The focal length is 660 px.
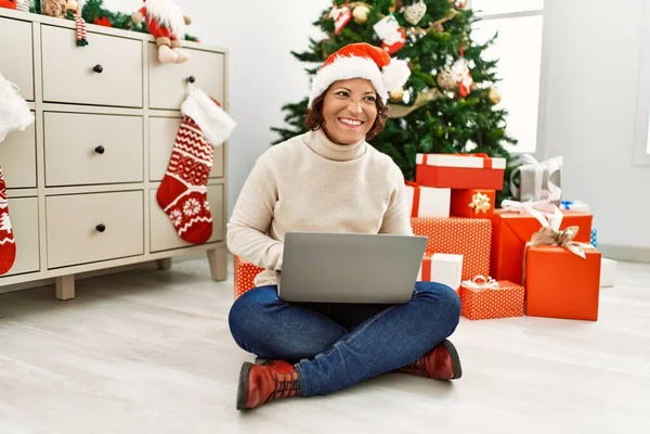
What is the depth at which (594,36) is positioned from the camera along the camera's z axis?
123 inches

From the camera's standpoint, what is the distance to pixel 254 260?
1.50 metres

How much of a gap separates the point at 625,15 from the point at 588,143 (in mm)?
599

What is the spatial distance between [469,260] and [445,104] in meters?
0.71

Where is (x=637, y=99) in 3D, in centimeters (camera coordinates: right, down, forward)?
(144, -54, 304)

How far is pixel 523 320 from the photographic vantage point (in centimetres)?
206

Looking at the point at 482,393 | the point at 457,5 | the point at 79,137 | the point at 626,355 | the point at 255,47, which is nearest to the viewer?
the point at 482,393

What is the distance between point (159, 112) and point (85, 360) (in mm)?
995

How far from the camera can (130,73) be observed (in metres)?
2.19

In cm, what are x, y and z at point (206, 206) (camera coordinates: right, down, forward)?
(-44, -4, 247)

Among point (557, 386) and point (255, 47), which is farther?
point (255, 47)

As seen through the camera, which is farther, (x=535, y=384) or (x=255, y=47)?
(x=255, y=47)

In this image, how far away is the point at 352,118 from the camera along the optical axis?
1.50m

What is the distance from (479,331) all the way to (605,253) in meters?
1.55

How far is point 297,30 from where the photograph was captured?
348 cm

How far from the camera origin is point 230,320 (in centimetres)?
153

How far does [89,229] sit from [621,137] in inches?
94.1

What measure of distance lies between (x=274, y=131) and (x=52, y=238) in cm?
137

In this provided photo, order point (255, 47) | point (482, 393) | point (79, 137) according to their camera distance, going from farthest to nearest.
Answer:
point (255, 47), point (79, 137), point (482, 393)

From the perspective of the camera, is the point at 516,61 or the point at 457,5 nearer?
the point at 457,5

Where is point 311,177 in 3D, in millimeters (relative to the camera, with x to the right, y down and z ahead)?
(-31, -91, 1530)

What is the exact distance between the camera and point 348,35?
2602mm

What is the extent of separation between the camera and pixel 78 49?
80.0 inches
